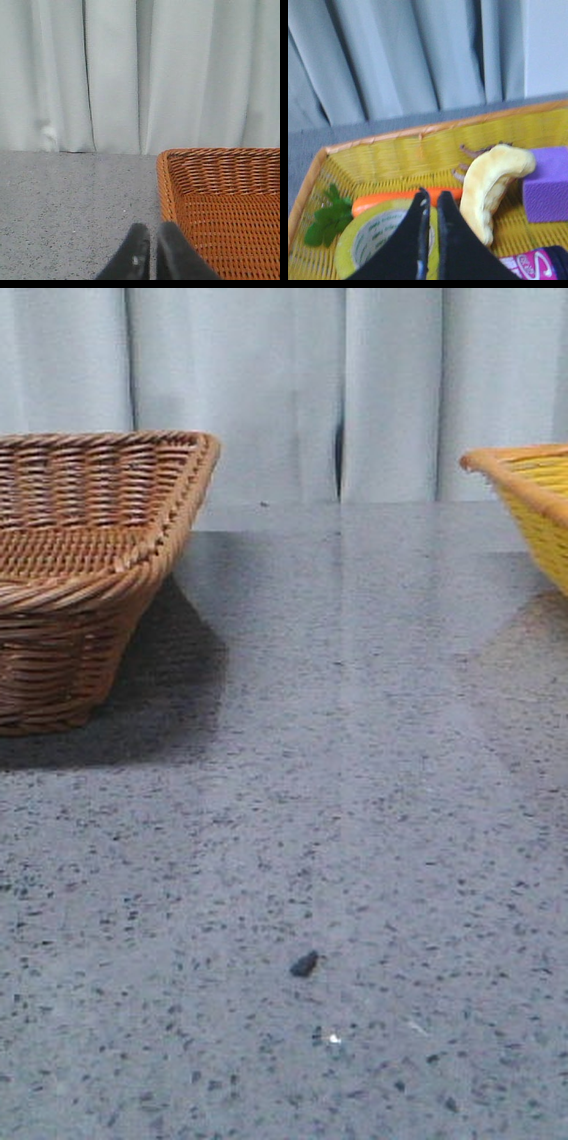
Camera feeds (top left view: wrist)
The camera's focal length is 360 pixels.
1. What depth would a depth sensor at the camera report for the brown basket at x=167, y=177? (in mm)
411mm.
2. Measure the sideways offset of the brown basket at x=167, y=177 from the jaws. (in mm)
Right by 21mm.
